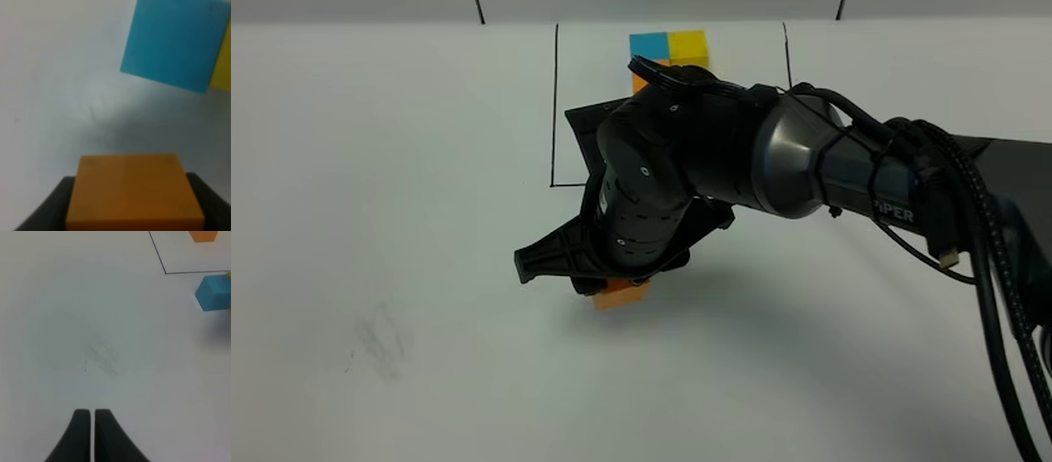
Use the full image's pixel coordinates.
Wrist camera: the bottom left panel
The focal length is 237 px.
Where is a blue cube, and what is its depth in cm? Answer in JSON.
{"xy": [216, 292], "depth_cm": 39.5}
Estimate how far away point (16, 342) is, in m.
0.387
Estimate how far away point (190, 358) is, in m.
0.372
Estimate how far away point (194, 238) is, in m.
0.537
